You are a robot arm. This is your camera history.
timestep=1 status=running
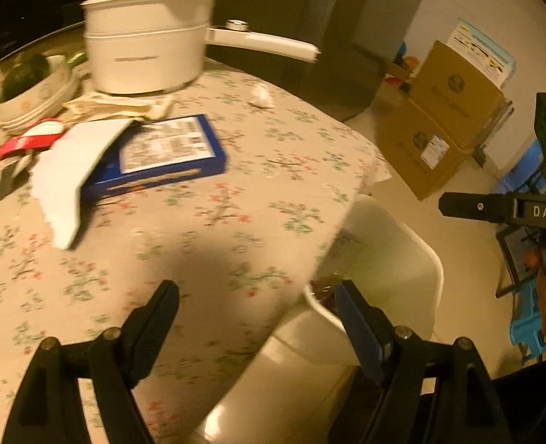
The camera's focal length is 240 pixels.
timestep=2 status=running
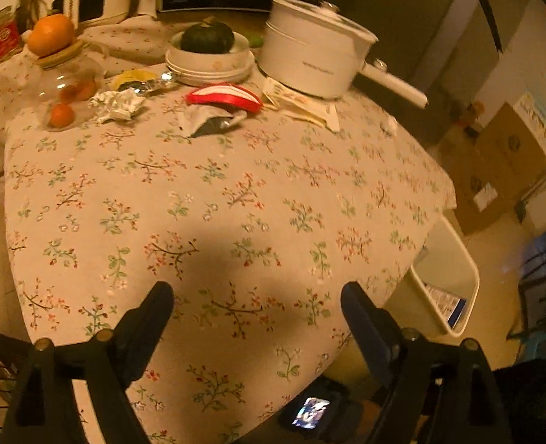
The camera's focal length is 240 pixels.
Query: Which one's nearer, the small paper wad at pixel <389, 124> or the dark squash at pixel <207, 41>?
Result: dark squash
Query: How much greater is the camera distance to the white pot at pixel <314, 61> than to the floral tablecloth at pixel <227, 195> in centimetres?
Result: 10
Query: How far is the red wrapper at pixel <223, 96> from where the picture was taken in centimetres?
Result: 30
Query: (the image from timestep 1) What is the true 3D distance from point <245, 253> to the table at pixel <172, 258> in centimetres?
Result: 7
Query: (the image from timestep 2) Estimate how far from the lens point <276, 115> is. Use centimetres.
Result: 39
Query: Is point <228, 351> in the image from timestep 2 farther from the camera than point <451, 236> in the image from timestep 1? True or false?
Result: False.
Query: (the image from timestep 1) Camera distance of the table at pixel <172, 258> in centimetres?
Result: 19
